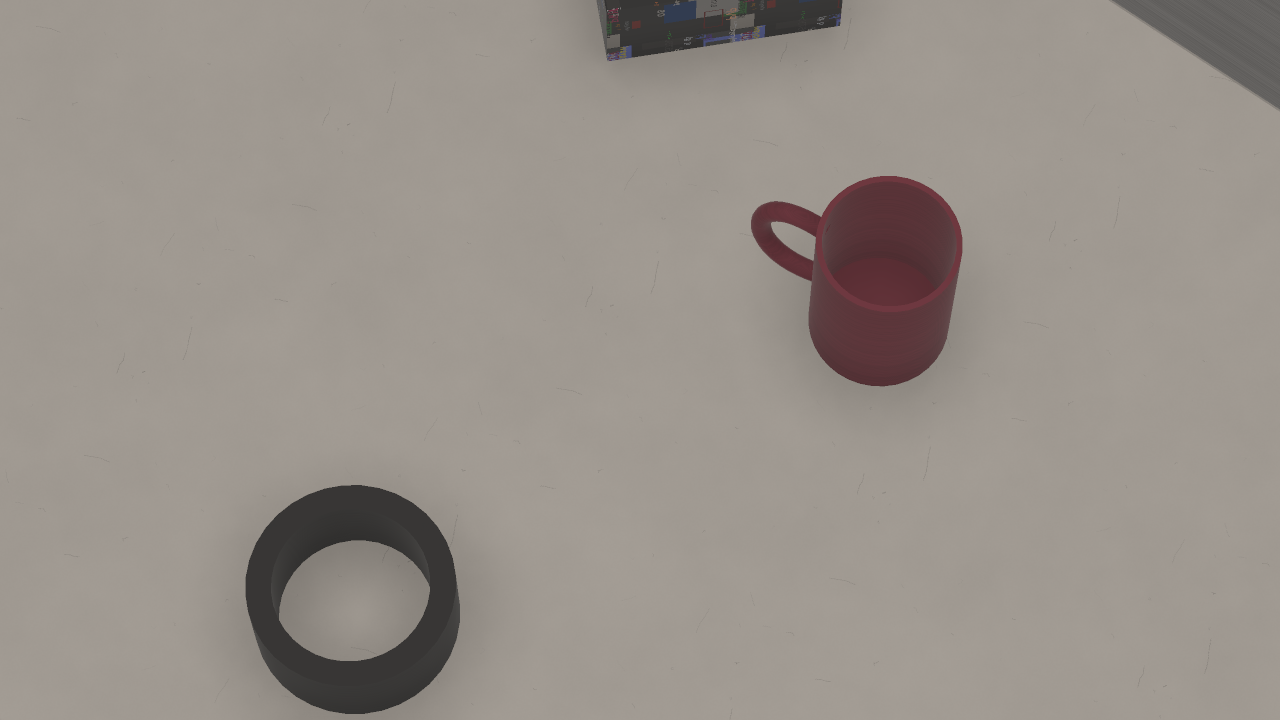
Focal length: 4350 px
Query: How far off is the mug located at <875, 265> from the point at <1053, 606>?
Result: About 0.2 m, straight-line.
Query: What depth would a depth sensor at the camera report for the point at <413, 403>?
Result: That's 2.2 m.
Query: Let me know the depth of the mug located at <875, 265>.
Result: 2.2 m or so.
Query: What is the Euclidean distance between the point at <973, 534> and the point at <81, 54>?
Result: Looks like 0.5 m.
